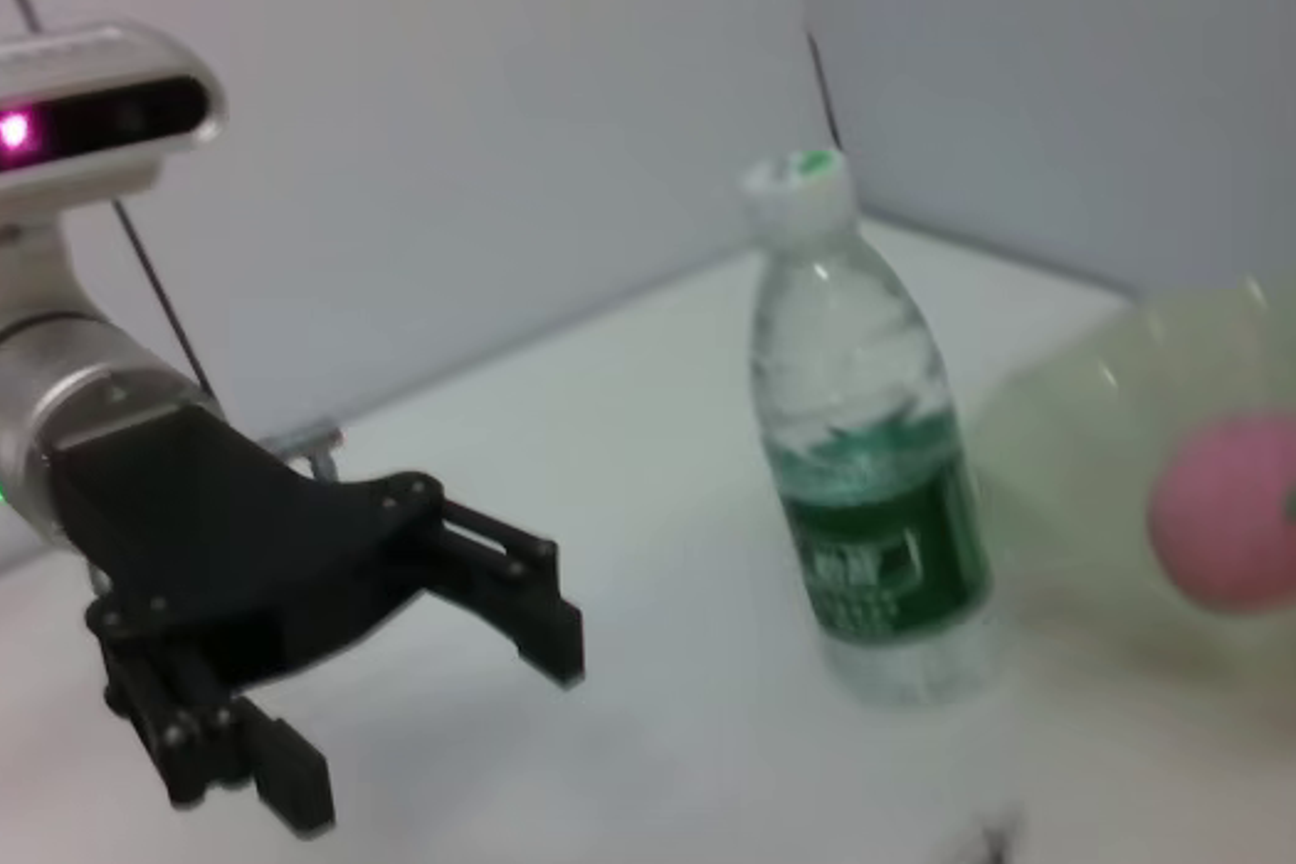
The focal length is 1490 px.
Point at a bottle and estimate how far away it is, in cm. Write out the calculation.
Location: (855, 408)
Edge pixels: (791, 155), (927, 701)
Apparent size = sqrt((927 - 791)^2 + (701 - 155)^2) = 563 px
True size: about 17.7 cm
Distance = focal length * true size / apparent size = 1490 * 17.7 / 563 = 46.8 cm
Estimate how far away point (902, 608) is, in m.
0.453
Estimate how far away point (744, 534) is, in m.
0.607
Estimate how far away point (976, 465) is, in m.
0.496
